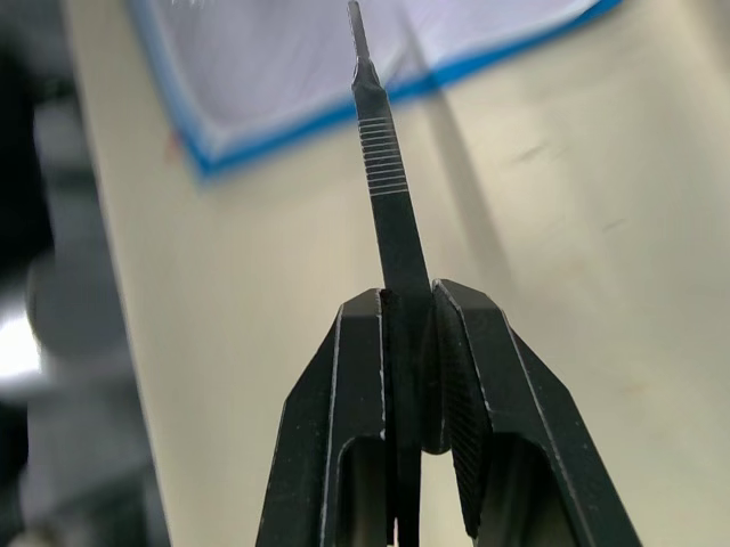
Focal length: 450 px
Q1. camera distance: pixel 236,60 less than pixel 295,421? (Y/N)
A1. N.

Q2. More than 0.07 m between the camera and pixel 138,342? (Y/N)
A2. Y.

Q3. Can you tell how far pixel 397,207 is from the camera?
A3. 0.100 m.

Q4. Now find how far pixel 494,88 is from pixel 272,136.
A4. 0.093 m.

Q5. how far pixel 295,421 from pixel 236,60
A5. 0.172 m.

Q6. Using depth, how far is pixel 170,411 from pixel 397,207?
A6. 0.121 m.

